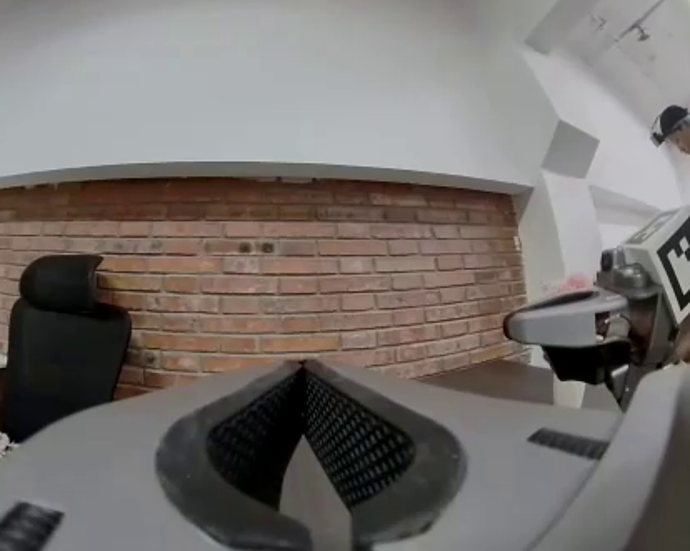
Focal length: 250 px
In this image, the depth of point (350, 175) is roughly 77.2 centimeters.
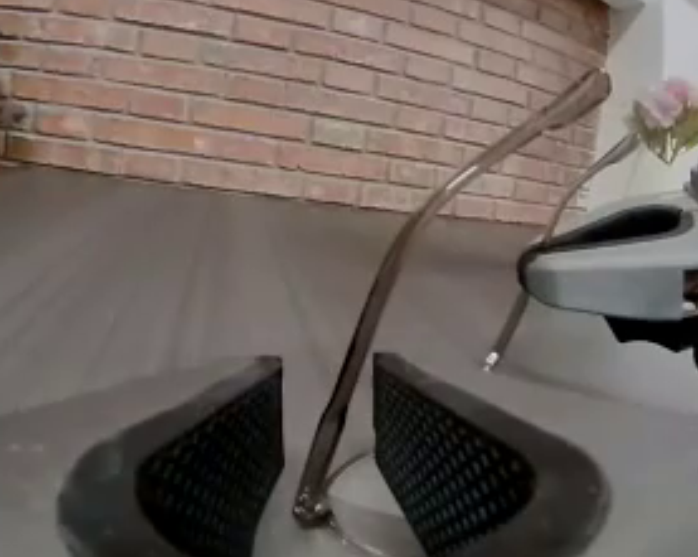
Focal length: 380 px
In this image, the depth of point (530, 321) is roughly 34.7 centimeters.
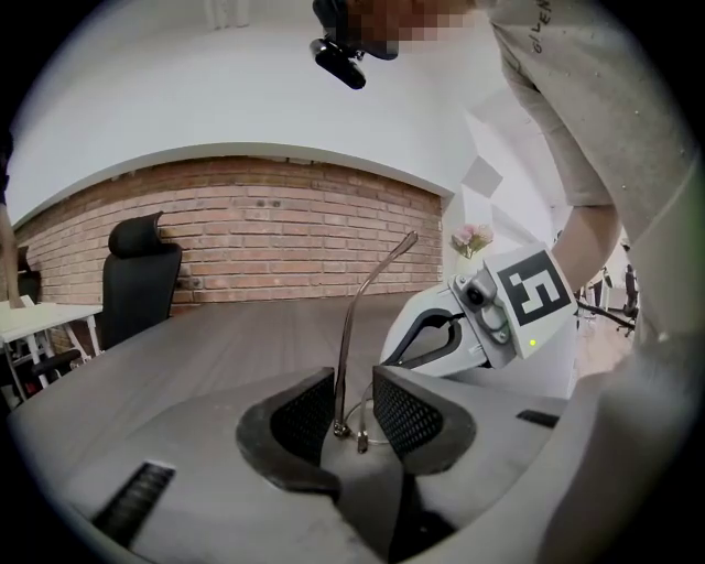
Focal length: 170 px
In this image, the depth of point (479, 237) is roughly 44.9 centimeters.
